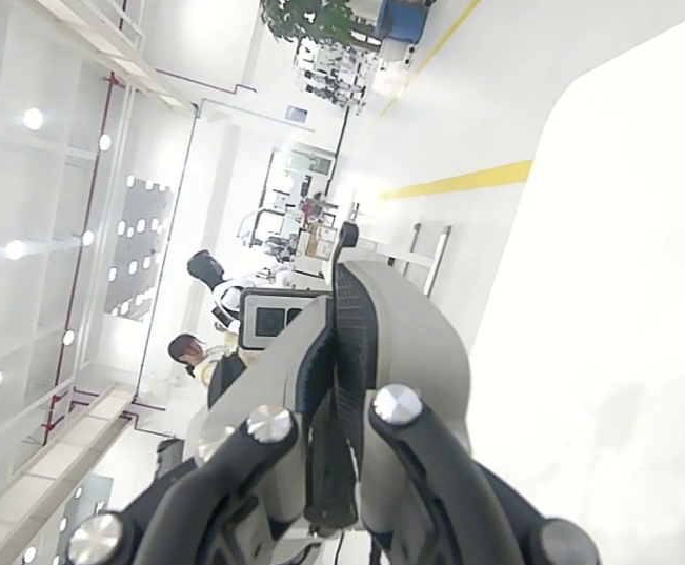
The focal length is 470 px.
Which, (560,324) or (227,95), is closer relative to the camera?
(560,324)

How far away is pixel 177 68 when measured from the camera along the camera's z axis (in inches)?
263.34

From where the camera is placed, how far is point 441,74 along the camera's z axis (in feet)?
12.423

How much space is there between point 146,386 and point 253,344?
7582mm

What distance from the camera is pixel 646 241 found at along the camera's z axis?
0.342 m

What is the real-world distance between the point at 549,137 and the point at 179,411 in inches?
290.22

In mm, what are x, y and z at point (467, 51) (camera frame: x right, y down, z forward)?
(866, -1607, 3312)

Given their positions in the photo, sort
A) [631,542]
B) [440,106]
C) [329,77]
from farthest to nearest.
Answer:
[329,77] > [440,106] > [631,542]

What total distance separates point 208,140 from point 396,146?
3.416 m

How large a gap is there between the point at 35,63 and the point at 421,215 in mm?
4860

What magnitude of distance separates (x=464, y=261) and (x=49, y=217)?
18.105 ft

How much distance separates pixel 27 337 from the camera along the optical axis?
5781mm

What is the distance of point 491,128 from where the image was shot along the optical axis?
100.67 inches

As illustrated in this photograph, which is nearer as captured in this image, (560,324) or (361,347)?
(361,347)

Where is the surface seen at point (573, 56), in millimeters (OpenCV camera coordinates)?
(921, -901, 1912)

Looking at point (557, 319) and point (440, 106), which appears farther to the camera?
point (440, 106)

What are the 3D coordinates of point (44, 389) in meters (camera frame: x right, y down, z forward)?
(-4.124, 1.491, 6.313)

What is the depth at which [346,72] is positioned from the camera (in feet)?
19.657

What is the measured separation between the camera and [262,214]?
22.204ft

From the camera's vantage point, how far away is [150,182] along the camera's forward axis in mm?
6939

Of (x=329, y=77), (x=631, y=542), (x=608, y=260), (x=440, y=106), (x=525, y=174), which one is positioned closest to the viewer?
(x=631, y=542)

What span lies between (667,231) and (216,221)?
7041 millimetres

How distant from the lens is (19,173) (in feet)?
17.185
